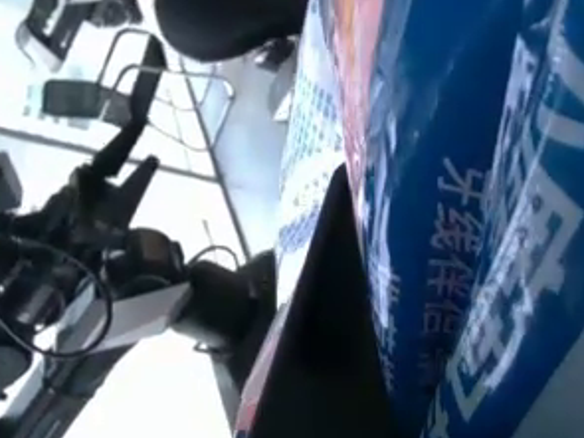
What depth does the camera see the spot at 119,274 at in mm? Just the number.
602
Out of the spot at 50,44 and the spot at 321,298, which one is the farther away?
spot at 50,44
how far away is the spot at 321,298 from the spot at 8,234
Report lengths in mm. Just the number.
552
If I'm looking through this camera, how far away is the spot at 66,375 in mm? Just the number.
646
